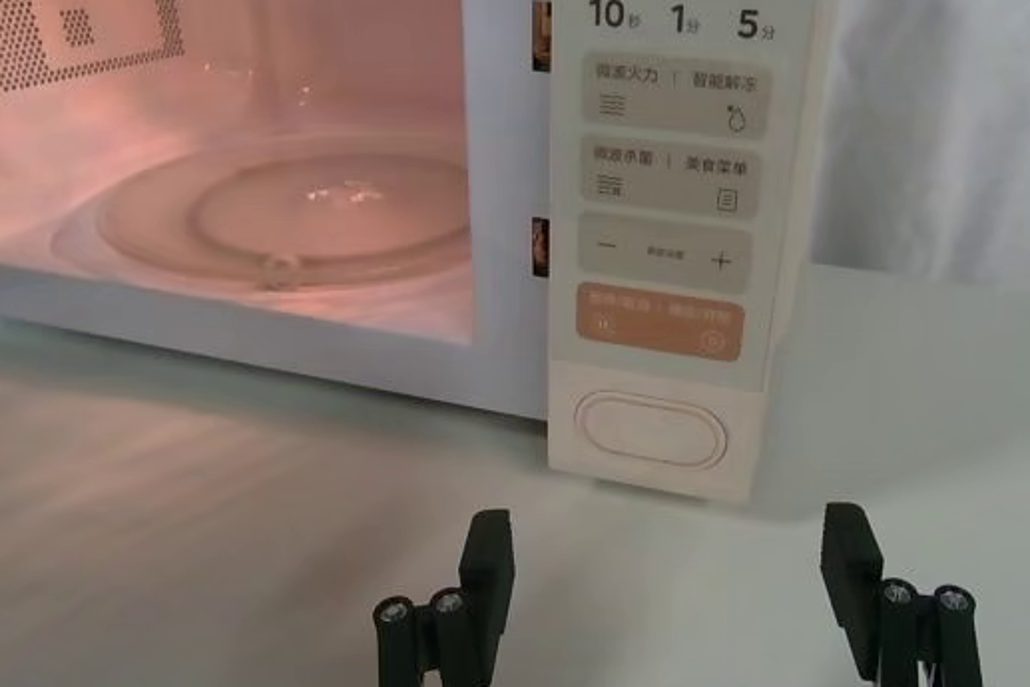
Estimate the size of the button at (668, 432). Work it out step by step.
Actual size ≈ 5.7 cm
Opposite edges: (577, 416), (726, 443)
Apparent size = sqrt((726 - 577)^2 + (443 - 416)^2) = 151 px
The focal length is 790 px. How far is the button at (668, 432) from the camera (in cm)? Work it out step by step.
Depth = focal length * actual size / apparent size = 790 * 5.7 / 151 = 29.8 cm
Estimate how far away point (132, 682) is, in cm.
23.5
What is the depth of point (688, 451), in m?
0.293
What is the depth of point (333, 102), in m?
0.600
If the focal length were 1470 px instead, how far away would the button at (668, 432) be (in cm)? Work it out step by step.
Depth = focal length * actual size / apparent size = 1470 * 5.7 / 151 = 55.5 cm
